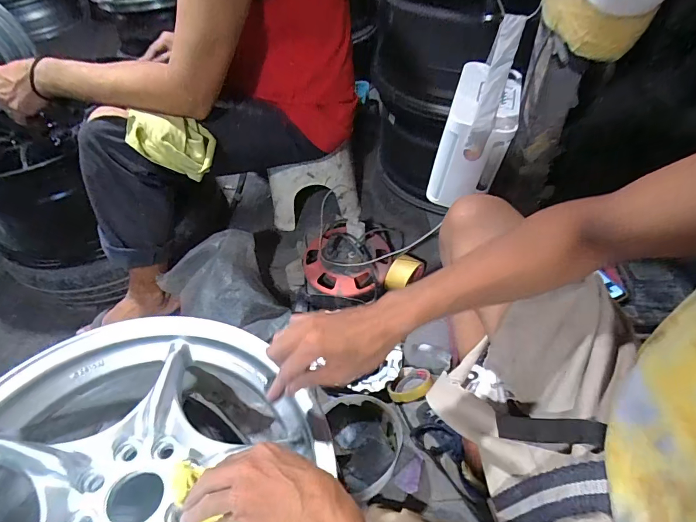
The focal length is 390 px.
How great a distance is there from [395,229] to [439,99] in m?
0.341

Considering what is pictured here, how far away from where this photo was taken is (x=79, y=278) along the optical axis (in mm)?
851

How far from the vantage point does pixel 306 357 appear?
39.2 centimetres

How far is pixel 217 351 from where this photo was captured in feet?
1.724

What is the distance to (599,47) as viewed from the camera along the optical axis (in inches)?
16.81

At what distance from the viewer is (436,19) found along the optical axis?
724 millimetres

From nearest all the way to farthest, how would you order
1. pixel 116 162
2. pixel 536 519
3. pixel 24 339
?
pixel 536 519, pixel 116 162, pixel 24 339

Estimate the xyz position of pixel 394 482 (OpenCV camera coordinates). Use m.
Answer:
(0.081, 0.384, 0.676)

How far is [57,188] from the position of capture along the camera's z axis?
2.593 ft

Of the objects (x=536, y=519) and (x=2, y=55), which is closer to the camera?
(x=536, y=519)

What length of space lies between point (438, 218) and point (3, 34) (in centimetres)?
166.2

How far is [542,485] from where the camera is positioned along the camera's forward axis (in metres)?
0.361

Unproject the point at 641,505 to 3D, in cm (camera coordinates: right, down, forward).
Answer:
(21.3, 17.8, 28.3)

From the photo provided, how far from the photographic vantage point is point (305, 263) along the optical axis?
910 mm

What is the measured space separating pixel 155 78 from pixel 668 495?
0.752 meters

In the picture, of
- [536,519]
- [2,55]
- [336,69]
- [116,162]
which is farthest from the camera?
[2,55]

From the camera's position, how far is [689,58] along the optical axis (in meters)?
0.865

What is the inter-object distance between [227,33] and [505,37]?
0.445m

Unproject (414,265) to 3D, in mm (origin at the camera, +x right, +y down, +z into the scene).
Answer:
(149, 10, 869)

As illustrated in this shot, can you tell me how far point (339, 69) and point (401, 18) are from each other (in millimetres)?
183

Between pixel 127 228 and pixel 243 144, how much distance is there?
0.258 metres

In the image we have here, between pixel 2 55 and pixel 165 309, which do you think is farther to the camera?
pixel 2 55

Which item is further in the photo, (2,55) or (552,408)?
(2,55)
